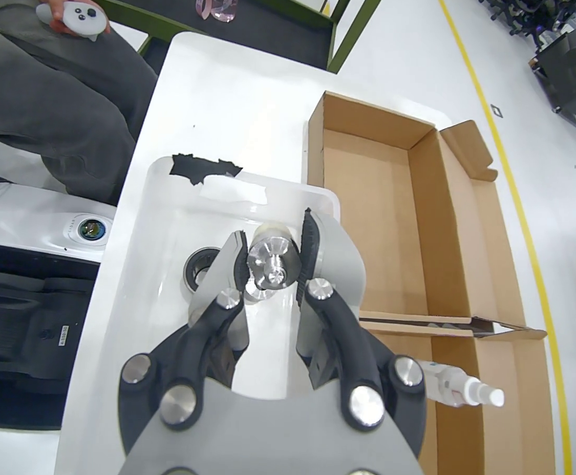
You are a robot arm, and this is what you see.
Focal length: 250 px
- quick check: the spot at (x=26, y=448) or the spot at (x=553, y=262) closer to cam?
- The spot at (x=26, y=448).
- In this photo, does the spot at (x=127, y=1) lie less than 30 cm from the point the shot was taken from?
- Nope.
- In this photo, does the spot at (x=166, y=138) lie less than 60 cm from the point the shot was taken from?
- Yep.
